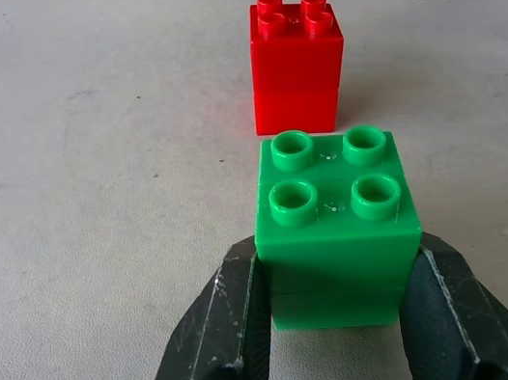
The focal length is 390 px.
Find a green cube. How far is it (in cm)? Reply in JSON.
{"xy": [338, 228], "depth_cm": 7.5}
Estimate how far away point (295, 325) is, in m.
0.093
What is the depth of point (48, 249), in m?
0.121
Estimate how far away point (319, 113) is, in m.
0.150
